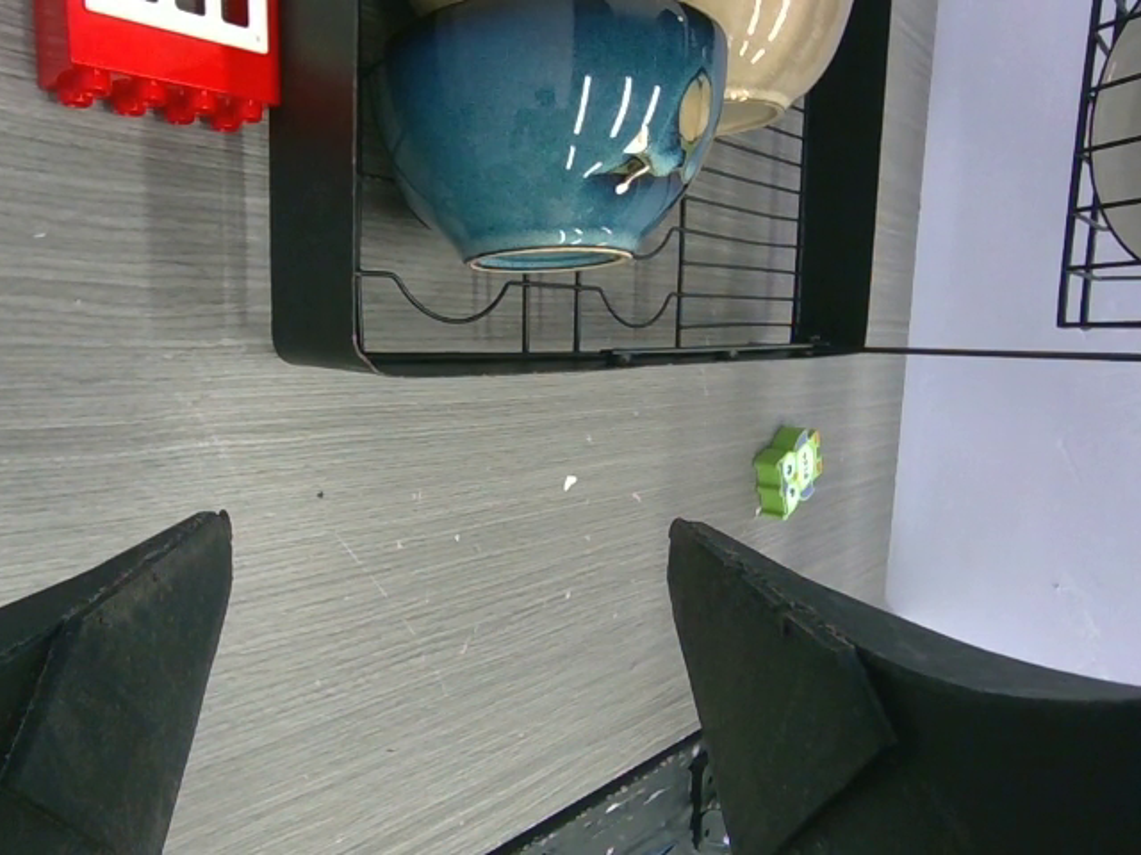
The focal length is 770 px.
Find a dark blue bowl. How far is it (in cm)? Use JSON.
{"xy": [546, 97], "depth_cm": 22.1}
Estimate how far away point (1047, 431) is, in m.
0.693
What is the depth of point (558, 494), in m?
0.411
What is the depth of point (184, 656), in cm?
12.1
